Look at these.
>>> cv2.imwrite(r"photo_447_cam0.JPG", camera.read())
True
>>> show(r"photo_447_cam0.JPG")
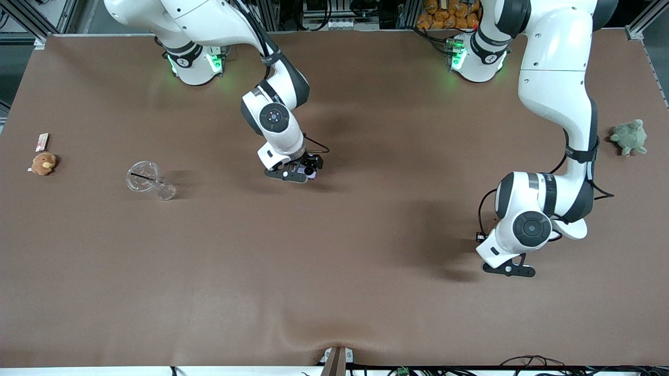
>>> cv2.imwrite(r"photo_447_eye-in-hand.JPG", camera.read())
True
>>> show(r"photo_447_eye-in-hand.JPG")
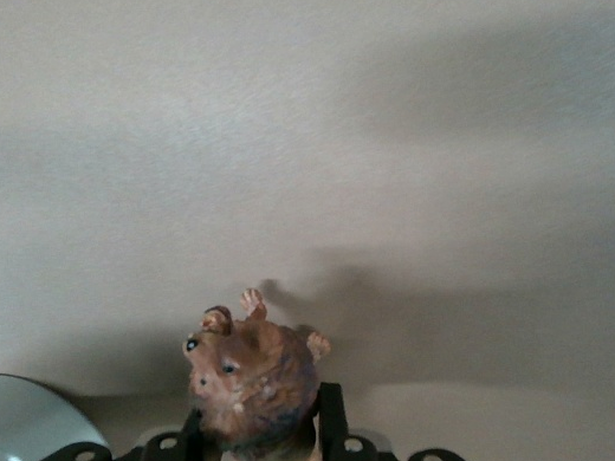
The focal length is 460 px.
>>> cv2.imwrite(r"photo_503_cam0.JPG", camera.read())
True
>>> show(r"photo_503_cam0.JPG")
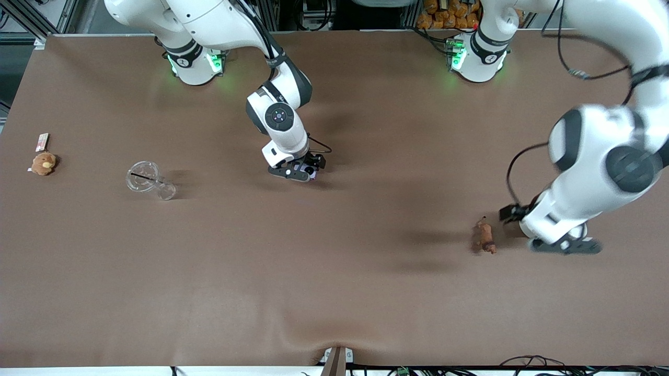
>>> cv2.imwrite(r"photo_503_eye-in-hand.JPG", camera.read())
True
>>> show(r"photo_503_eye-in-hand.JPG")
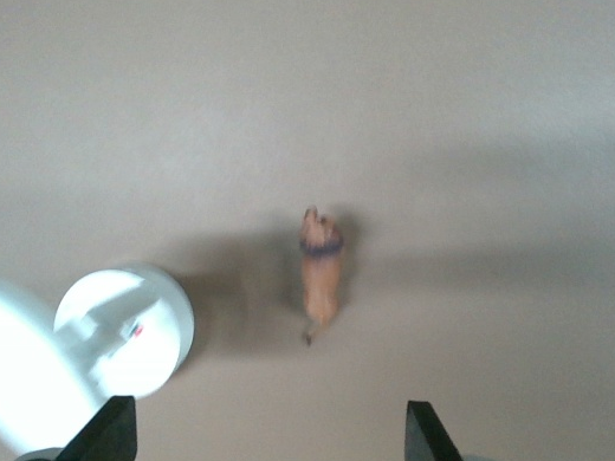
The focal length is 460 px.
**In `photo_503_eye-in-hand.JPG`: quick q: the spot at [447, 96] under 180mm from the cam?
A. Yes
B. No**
B

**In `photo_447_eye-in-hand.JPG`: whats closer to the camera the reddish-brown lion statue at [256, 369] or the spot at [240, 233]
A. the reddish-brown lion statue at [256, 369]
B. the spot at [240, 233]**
A

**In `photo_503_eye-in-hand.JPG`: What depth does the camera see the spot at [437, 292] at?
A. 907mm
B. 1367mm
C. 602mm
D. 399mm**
D

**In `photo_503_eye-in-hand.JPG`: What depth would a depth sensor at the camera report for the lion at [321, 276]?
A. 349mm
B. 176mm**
A

